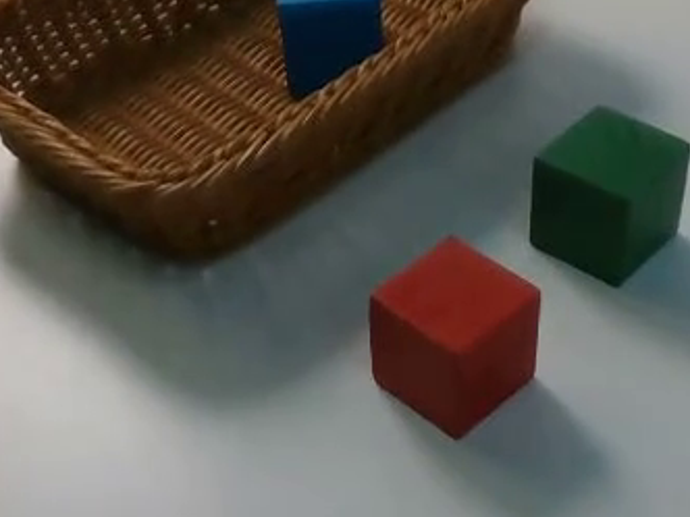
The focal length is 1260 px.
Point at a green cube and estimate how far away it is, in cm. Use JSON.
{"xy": [607, 181], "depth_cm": 53.6}
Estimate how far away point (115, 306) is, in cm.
57.3
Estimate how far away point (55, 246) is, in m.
0.602
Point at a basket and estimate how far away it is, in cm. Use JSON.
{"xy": [123, 65], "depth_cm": 68.4}
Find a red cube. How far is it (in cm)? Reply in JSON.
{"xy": [456, 320], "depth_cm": 48.5}
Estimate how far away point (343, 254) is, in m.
0.590
